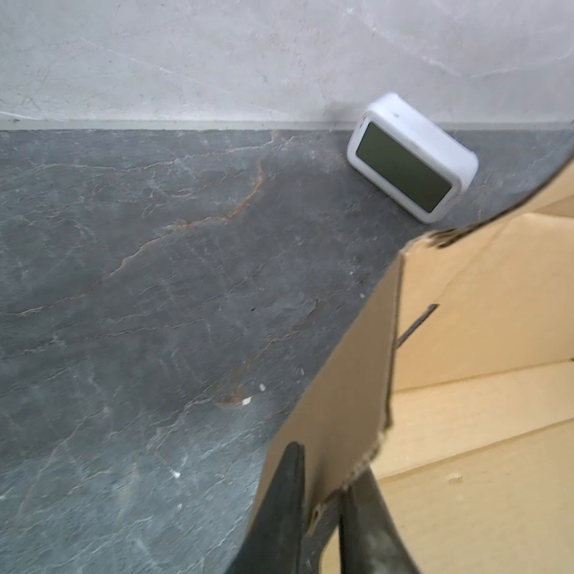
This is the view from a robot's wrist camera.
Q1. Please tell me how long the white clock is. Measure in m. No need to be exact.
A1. 0.13 metres.

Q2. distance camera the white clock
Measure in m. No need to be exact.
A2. 0.34 metres.

